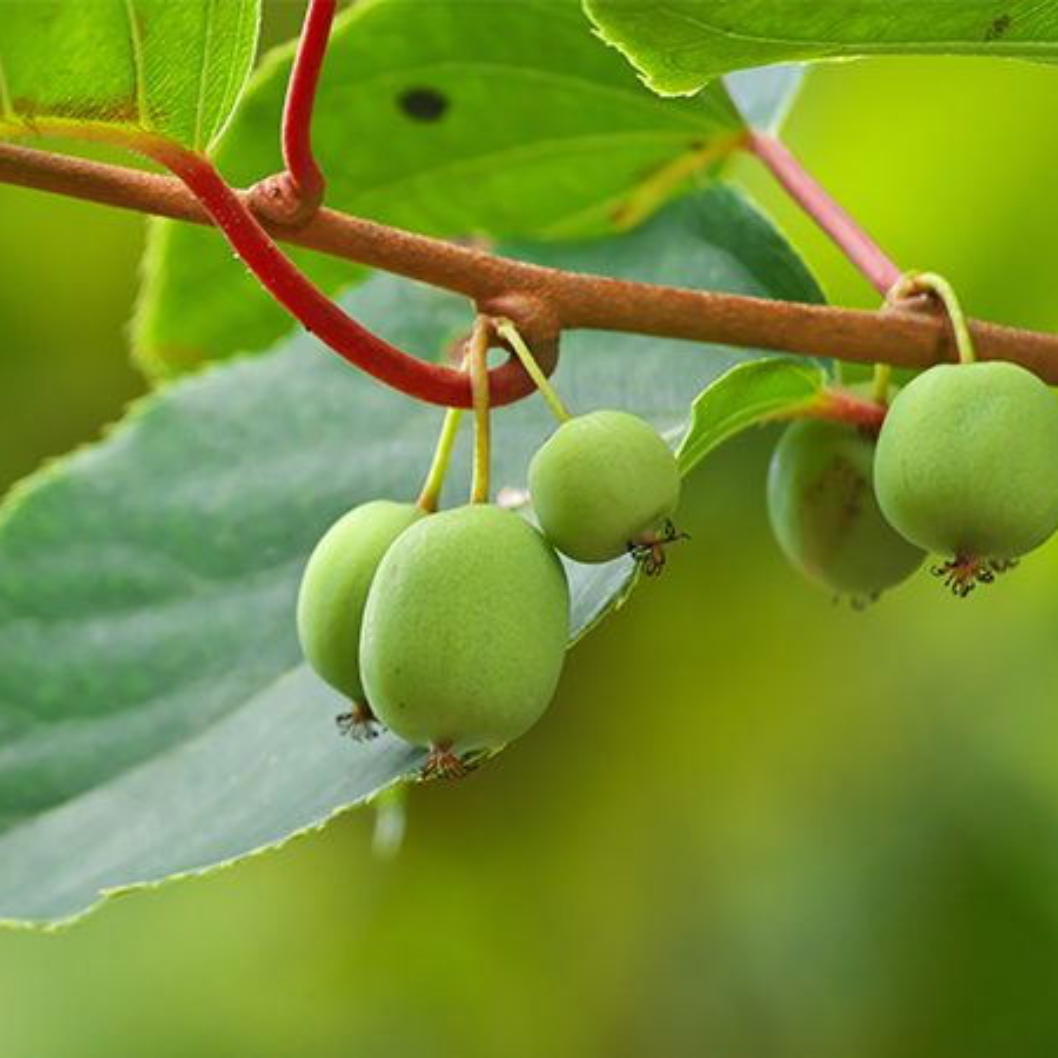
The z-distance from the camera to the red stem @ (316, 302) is 0.16 m.
